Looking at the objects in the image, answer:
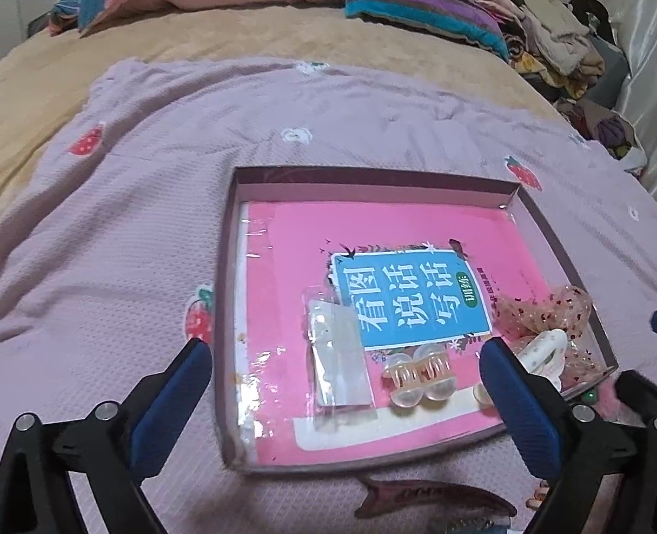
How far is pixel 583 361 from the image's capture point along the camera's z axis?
200mm

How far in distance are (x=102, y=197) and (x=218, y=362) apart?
7.36 inches

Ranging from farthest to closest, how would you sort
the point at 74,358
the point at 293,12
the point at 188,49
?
the point at 293,12
the point at 188,49
the point at 74,358

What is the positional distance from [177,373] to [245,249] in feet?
0.58

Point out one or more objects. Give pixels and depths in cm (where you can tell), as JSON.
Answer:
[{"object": "shallow box tray", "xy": [371, 175], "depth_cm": 29.2}, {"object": "clear packet", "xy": [342, 367]}, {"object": "sequinned pink bow", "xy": [550, 310], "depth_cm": 22.4}, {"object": "dark pink clip", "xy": [431, 494], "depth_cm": 14.5}]

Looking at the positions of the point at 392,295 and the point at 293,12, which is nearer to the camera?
the point at 392,295

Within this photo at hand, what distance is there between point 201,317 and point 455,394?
183 millimetres

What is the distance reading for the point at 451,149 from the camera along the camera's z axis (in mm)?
388

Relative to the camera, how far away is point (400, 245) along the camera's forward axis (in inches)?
11.15

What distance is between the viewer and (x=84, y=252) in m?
0.22

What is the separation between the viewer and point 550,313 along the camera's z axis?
8.74 inches

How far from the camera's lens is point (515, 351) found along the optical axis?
0.22m

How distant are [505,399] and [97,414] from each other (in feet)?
0.38

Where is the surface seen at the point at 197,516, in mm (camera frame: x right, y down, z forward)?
(-77, 144, 140)

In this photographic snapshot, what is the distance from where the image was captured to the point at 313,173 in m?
0.28

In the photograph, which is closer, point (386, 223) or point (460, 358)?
point (460, 358)

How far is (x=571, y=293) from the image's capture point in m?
0.22

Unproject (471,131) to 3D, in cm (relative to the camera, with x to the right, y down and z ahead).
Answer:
(21.1, -20.0, 43.3)
